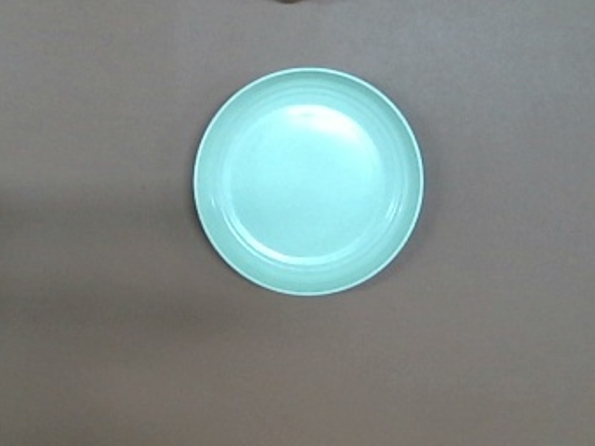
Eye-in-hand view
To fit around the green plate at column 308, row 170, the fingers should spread 198 mm.
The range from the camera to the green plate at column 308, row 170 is 597 mm.
